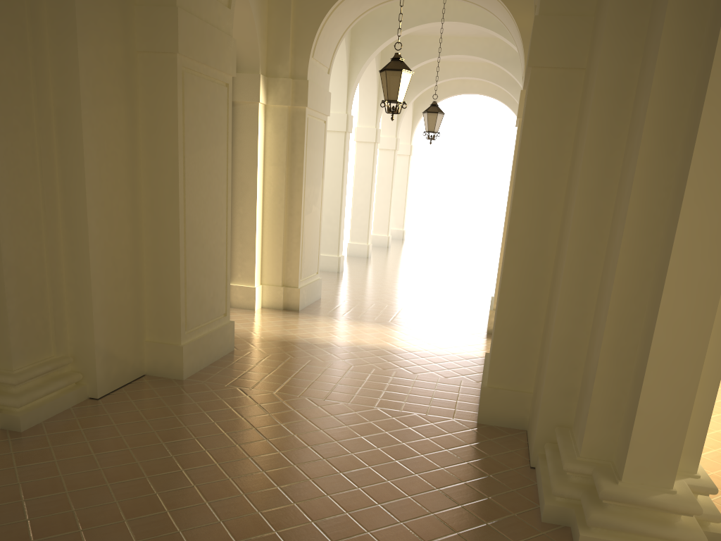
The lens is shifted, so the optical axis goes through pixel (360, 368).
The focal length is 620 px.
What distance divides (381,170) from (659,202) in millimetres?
19928

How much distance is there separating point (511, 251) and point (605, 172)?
55.5 inches

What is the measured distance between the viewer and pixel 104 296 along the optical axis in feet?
21.3

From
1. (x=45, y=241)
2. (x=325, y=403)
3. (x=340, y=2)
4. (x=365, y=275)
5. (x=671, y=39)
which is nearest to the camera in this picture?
(x=671, y=39)

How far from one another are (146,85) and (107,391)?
10.9ft

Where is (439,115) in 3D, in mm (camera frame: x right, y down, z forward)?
(1715, -5476, 13350)

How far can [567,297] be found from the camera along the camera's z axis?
5289mm

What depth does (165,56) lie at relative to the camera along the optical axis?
21.2 ft

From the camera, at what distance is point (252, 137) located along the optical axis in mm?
10579

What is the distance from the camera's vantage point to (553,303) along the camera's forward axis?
5.67 m

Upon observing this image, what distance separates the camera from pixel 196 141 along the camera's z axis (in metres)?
7.08

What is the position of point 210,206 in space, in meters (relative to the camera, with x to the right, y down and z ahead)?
(-1.86, -2.00, 7.61)

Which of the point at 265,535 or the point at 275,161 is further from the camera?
the point at 275,161

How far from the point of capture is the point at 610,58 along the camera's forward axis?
15.5 ft

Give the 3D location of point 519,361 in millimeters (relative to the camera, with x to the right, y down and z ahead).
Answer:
(1681, -84, 6529)

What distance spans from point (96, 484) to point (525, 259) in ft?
14.7

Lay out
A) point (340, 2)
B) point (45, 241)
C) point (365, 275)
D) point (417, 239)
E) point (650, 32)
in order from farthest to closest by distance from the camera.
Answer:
point (417, 239) → point (365, 275) → point (340, 2) → point (45, 241) → point (650, 32)

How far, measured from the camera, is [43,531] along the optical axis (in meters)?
4.23

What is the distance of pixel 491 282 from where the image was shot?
55.4 ft

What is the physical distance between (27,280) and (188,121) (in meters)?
2.48

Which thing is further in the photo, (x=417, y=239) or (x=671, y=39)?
(x=417, y=239)

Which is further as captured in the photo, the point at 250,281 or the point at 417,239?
the point at 417,239

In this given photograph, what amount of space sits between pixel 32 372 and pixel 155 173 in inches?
99.9
